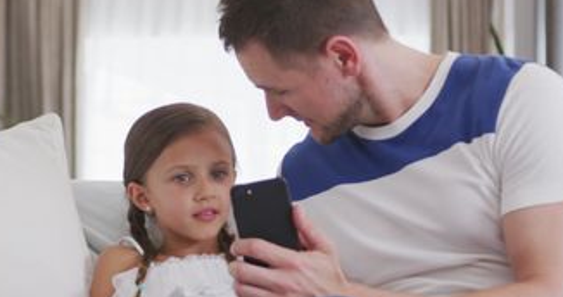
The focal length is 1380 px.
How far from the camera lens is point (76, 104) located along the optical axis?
878 centimetres

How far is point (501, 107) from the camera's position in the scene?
160 cm

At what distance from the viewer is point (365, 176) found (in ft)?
5.49

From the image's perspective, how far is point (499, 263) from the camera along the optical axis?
5.19 ft

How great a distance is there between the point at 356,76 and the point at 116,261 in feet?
1.45

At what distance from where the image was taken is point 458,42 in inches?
337

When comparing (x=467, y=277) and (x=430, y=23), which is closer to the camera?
(x=467, y=277)

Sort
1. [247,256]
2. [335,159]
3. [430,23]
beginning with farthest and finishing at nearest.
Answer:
[430,23]
[335,159]
[247,256]

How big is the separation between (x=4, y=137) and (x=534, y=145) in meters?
0.78

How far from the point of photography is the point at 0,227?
1.80m

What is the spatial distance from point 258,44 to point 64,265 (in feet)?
1.36

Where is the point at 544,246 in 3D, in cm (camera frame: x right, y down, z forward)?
(28, 10, 147)

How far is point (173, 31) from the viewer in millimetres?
8804

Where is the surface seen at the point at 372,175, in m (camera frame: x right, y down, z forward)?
(0.11, 0.03, 1.67)

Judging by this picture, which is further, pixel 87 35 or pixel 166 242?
pixel 87 35

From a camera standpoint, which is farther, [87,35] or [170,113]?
[87,35]

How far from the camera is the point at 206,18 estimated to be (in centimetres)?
880

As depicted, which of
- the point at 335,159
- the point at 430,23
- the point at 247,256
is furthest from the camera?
the point at 430,23

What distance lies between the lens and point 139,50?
8825 millimetres

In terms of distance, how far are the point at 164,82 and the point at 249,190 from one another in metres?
7.33

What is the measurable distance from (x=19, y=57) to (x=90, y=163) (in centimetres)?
84

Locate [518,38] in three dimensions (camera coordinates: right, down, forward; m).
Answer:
(0.60, -0.28, 3.51)

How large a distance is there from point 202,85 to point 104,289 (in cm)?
693
